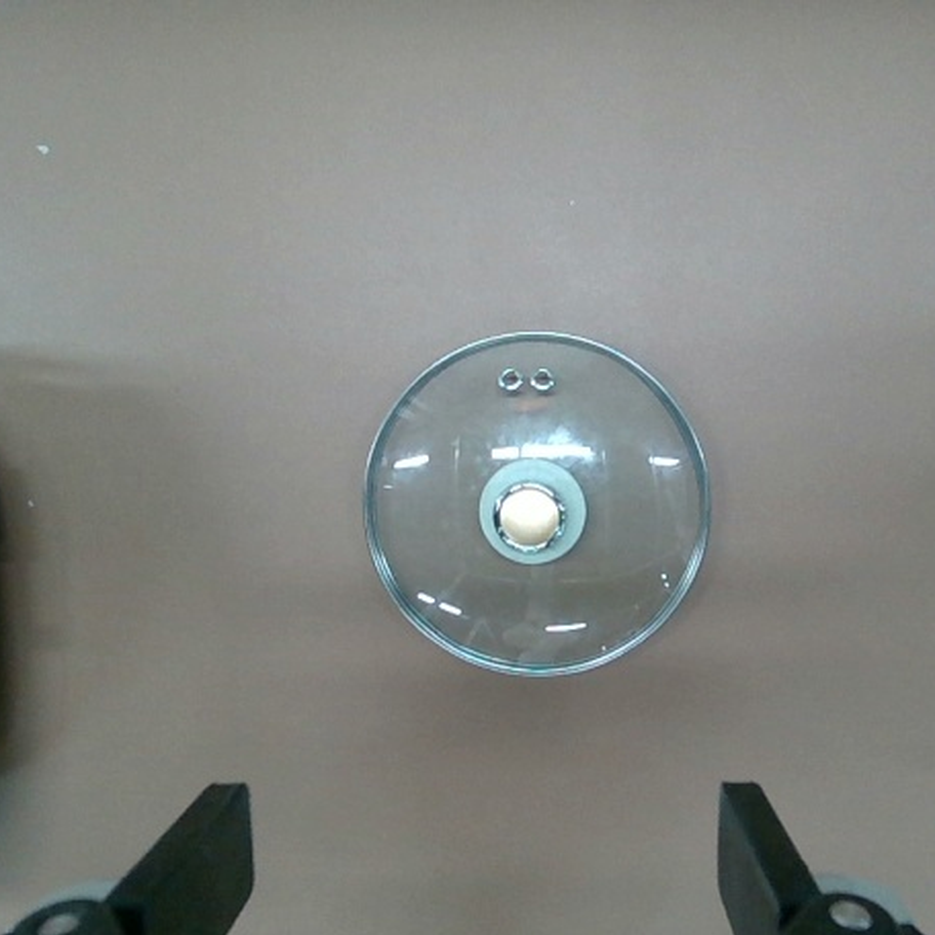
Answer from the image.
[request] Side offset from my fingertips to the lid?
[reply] For the lid: 0.010 metres to the right.
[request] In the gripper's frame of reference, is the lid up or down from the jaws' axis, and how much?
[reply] Approximately 0.037 metres up.
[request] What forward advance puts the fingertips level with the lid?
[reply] I'd say 0.349 metres.
